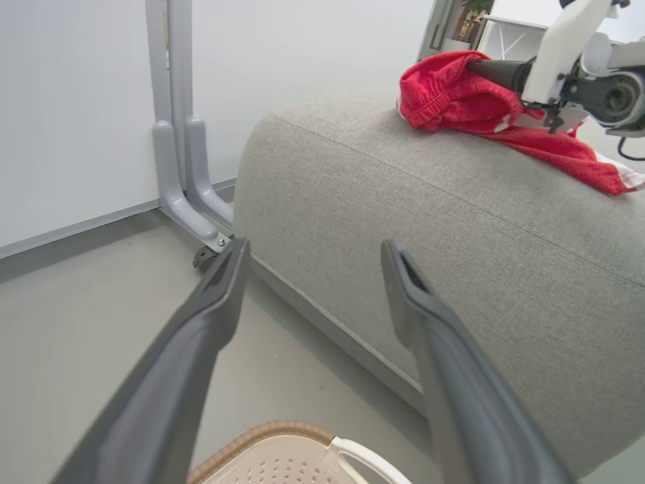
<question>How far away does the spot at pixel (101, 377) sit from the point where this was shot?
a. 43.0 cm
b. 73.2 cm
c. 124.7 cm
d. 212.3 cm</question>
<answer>a</answer>
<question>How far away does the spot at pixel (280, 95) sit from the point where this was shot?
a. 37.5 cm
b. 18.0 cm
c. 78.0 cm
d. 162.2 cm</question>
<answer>c</answer>
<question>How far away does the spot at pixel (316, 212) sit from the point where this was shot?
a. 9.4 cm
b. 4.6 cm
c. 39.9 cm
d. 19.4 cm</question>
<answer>c</answer>
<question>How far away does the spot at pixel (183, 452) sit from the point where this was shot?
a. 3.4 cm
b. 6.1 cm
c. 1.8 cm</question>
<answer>b</answer>
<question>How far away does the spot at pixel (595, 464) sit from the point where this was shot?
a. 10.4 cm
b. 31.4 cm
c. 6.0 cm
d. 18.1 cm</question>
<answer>b</answer>
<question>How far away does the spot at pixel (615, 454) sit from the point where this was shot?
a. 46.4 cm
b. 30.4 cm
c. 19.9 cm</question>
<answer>b</answer>
